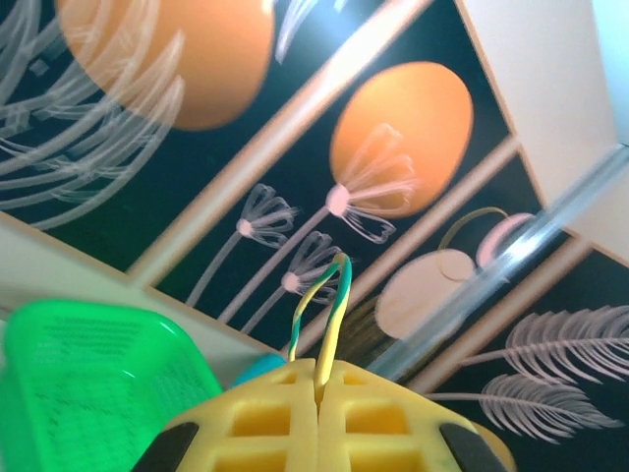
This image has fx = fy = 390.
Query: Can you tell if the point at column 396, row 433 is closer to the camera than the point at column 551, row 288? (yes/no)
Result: Yes
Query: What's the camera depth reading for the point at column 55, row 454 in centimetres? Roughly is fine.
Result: ~42 cm
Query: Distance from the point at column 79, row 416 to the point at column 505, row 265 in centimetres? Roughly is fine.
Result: ~84 cm
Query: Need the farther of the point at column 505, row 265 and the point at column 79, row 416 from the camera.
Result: The point at column 505, row 265
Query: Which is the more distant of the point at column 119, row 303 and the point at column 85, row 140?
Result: The point at column 119, row 303
